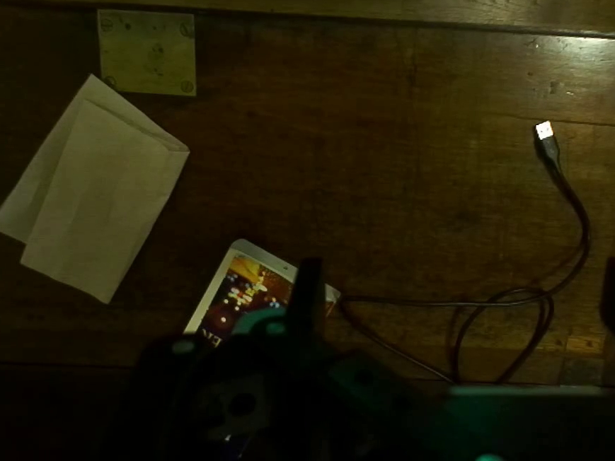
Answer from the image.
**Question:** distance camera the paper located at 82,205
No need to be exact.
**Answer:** 458 millimetres.

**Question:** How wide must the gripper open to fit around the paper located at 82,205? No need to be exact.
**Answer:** 115 millimetres.

